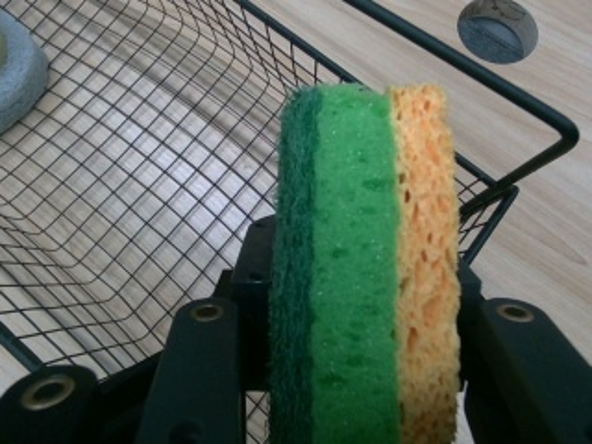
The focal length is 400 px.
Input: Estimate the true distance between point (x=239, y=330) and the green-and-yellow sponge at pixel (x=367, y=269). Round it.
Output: About 1 inch.
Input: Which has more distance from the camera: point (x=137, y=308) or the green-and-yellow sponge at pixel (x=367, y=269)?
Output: Looks like point (x=137, y=308).
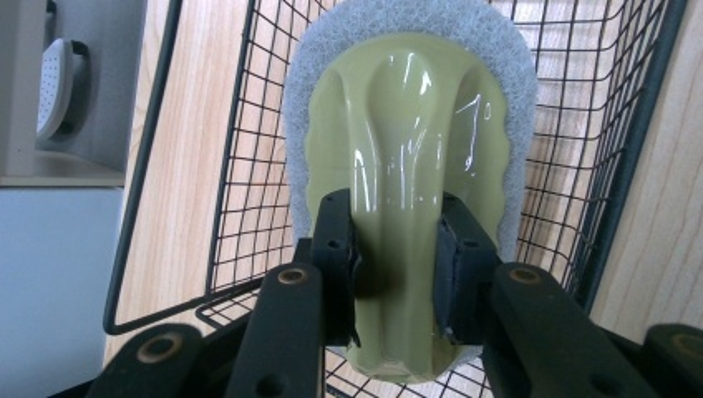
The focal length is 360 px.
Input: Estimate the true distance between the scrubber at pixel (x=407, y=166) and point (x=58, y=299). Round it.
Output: About 57 inches.
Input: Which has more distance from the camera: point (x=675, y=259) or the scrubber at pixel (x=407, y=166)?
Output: Looks like point (x=675, y=259).
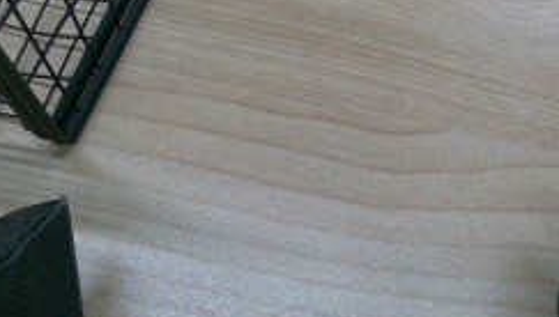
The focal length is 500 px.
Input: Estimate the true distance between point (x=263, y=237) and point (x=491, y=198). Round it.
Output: About 2 inches.
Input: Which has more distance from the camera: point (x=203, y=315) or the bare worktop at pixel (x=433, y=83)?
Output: Looks like the bare worktop at pixel (x=433, y=83).
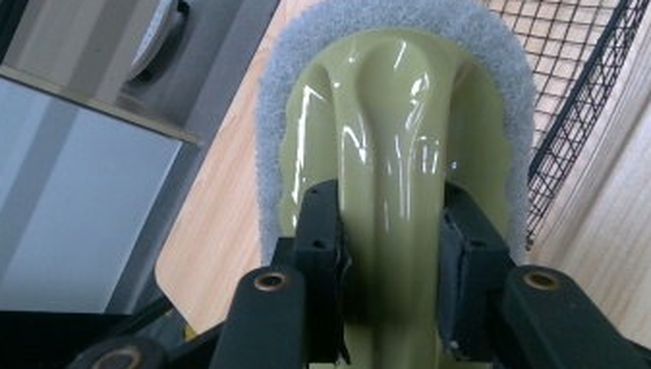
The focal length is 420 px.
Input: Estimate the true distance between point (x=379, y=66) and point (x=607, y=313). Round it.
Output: About 9 inches.
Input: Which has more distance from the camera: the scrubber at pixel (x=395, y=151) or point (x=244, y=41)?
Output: Looks like point (x=244, y=41).
